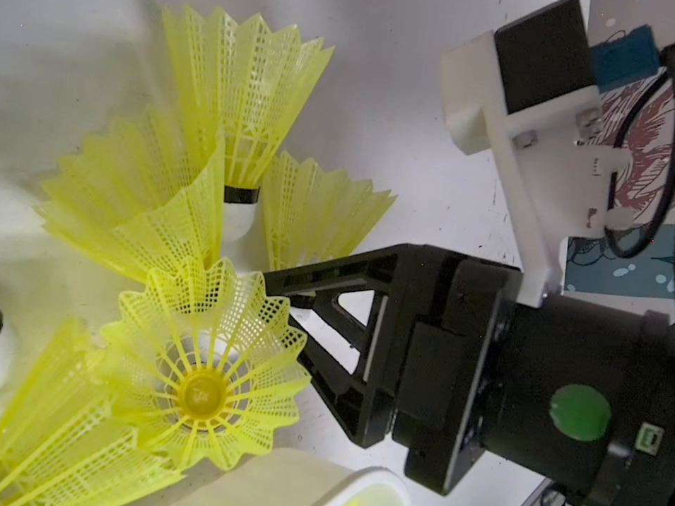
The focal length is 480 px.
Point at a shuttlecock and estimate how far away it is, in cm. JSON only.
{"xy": [203, 373], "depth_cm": 19.2}
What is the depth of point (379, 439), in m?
0.167
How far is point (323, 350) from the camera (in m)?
0.182
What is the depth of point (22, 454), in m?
0.135
